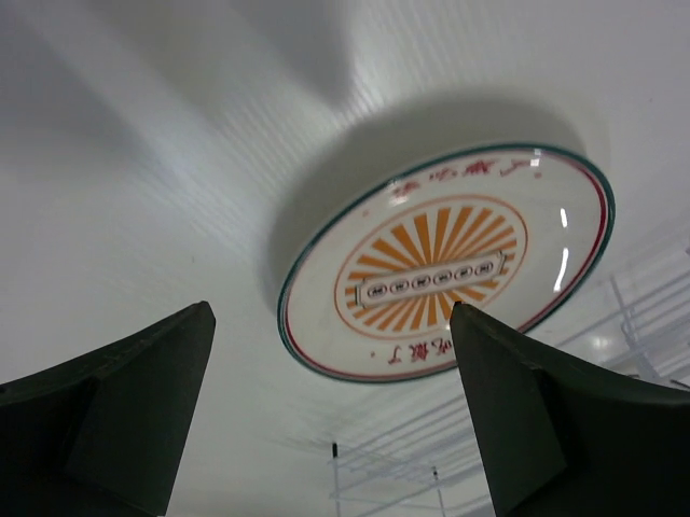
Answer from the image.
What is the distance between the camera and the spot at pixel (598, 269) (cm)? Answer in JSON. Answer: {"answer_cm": 31.2}
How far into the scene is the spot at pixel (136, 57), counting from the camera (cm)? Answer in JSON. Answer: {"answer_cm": 13.9}
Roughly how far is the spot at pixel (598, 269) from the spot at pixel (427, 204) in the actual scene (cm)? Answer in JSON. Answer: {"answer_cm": 17.9}
